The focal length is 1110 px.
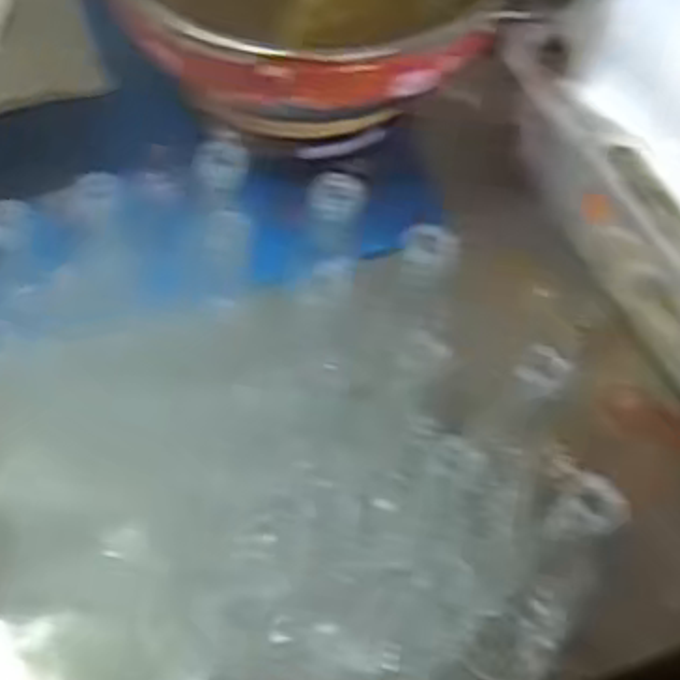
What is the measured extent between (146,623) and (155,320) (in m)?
0.191

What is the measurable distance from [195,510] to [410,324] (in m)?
0.179

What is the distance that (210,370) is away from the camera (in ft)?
2.292

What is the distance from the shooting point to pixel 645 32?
803 millimetres

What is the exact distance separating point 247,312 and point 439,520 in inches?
6.85

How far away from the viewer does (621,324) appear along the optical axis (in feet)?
3.002

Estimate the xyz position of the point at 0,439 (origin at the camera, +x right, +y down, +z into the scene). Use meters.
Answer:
(-0.212, 0.063, 0.678)

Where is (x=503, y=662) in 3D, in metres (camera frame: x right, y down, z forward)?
(0.103, 0.208, 0.749)

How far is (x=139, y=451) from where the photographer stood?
700mm

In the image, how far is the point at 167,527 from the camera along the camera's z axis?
703mm

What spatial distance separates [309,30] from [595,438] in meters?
0.414

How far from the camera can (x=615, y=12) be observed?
0.810 m

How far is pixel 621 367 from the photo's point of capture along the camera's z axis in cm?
90.0

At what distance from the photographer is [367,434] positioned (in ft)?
2.306

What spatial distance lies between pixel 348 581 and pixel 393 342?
0.152 meters

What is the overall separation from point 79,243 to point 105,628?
242 mm

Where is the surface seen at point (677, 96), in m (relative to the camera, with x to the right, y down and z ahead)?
(0.231, -0.170, 0.805)

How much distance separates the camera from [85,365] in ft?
2.258
